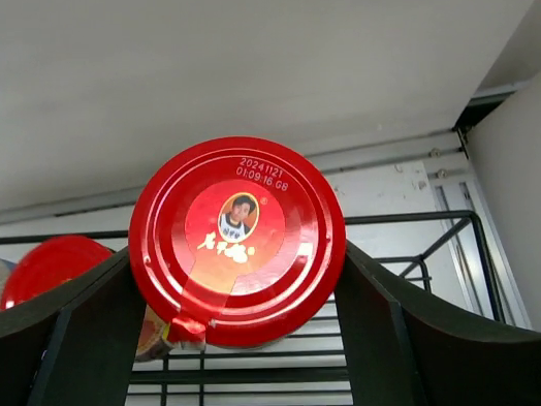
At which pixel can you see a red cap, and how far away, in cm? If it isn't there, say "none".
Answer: x=235, y=240, 12 cm
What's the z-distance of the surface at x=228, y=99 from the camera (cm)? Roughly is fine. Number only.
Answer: 40
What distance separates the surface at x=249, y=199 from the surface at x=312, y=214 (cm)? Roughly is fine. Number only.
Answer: 2
